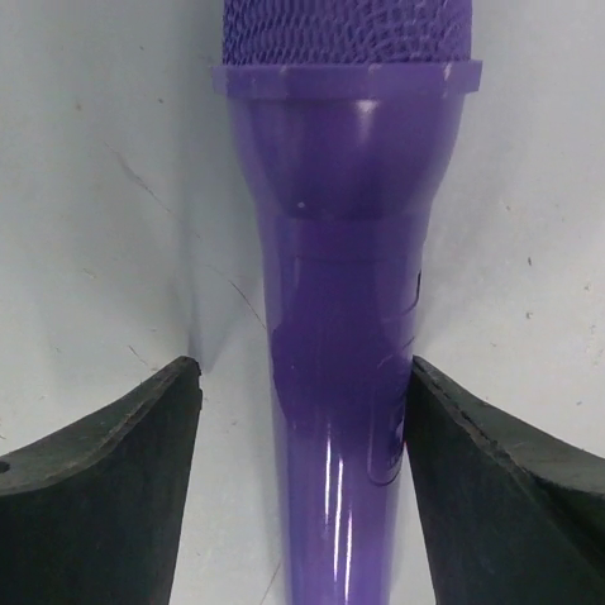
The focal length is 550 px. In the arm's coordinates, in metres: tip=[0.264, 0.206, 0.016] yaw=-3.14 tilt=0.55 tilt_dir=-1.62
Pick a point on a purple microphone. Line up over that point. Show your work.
Purple microphone: at (346, 76)
Where the gripper would land: (298, 368)
Gap right in the picture ≈ 0.006 m
Gap up in the picture ≈ 0.072 m
Picture right, in the arm's axes = (cos(yaw), sin(yaw)) = (cos(-3.14), sin(-3.14)) = (-1.000, -0.002)
Picture up, in the arm's axes = (-sin(yaw), cos(yaw)) = (0.002, -1.000)
Move = gap right × picture right + gap up × picture up = 0.006 × (-1.000, -0.002) + 0.072 × (0.002, -1.000) = (-0.006, -0.072) m
New position = tip + move = (0.264, 0.206) + (-0.006, -0.072) = (0.258, 0.134) m
Length of the move = √((-0.006)² + (-0.072)²) = 0.072 m
Lined up before moving (within 0.02 m)? 0.072 ≥ 0.02, so no
